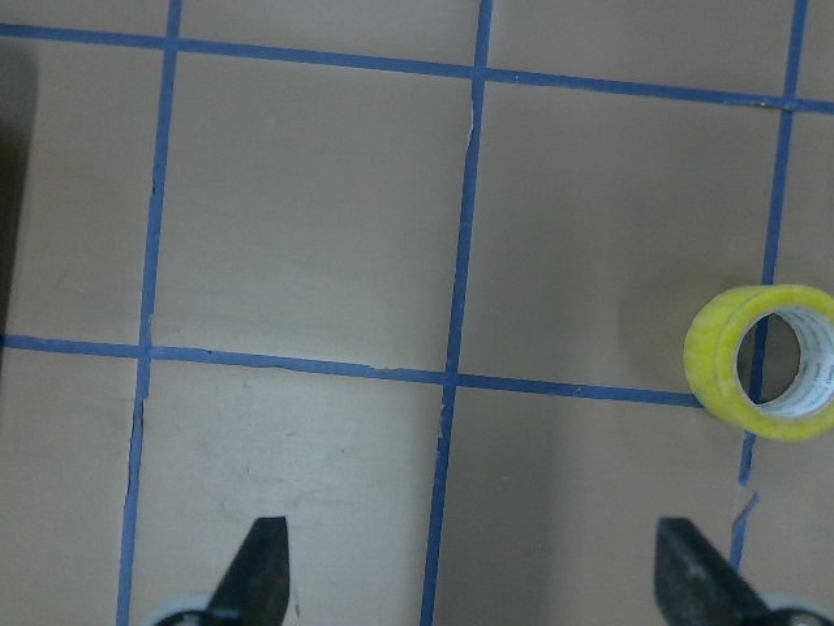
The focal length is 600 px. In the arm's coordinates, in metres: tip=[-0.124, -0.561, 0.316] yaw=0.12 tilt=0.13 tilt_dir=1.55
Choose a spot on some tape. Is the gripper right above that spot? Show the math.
Tape: at (800, 414)
Spot straight below the gripper: (432, 394)
Gap right in the picture: about 0.267 m
Gap up in the picture: about -0.014 m
Picture right, in the arm's axes = (cos(yaw), sin(yaw)) = (cos(0.12), sin(0.12)) = (0.993, 0.120)
Picture up, in the arm's axes = (-sin(yaw), cos(yaw)) = (-0.120, 0.993)
Move = gap right * picture right + gap up * picture up = 0.267 * (0.993, 0.120) + (-0.014) * (-0.120, 0.993) = (0.267, 0.018) m
New position = tip + move = (-0.124, -0.561) + (0.267, 0.018) = (0.143, -0.543) m
Length of the move = sqrt(0.267^2 + 0.018^2) = 0.268 m
Lined up (within 0.02 m)? 0.268 >= 0.02, so no
